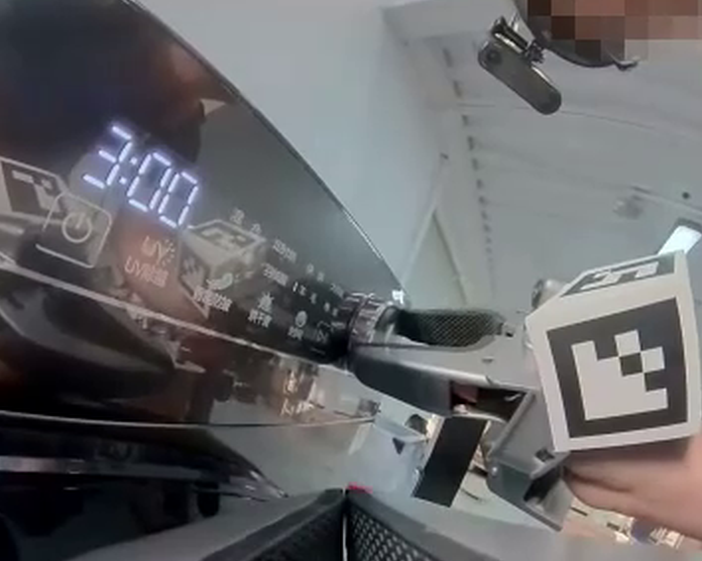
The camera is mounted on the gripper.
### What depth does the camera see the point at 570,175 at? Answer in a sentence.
The point at 570,175 has a depth from the camera of 2023 millimeters.

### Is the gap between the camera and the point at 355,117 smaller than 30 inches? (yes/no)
No

